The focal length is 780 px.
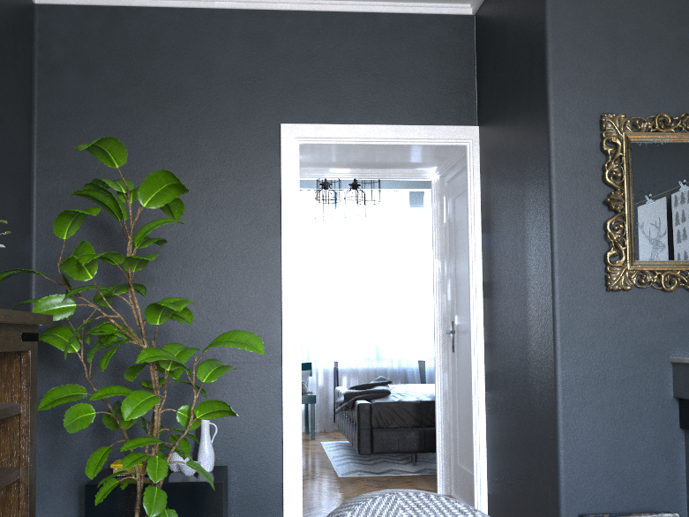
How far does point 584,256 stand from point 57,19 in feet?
10.2

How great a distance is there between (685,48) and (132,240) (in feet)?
8.46

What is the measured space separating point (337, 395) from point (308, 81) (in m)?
4.04

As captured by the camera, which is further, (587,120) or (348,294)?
(348,294)

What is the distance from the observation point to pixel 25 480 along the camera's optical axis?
276 cm

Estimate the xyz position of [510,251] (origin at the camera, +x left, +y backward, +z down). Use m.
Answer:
(-0.83, -3.95, -0.04)

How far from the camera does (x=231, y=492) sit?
423 cm

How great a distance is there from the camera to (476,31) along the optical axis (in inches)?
181

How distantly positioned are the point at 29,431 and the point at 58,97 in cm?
224

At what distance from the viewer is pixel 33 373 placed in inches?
111

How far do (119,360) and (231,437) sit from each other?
743mm

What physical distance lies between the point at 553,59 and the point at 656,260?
980 millimetres

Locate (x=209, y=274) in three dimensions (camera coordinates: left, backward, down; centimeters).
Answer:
(75, -434, 9)

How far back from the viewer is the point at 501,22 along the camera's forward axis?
162 inches

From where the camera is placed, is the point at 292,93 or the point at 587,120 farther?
the point at 292,93

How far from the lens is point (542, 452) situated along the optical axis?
3.48 m

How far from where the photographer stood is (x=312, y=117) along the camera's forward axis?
14.7 ft

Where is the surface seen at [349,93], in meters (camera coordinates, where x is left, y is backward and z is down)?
(-0.03, -4.52, -0.94)

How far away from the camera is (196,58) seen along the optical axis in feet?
14.6

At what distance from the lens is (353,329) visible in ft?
29.4

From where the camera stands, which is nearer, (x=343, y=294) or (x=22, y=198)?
(x=22, y=198)

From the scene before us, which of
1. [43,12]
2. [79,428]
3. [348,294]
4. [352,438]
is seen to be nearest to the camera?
[79,428]

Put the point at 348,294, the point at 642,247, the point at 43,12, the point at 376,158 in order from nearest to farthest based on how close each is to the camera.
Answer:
the point at 642,247 → the point at 43,12 → the point at 376,158 → the point at 348,294
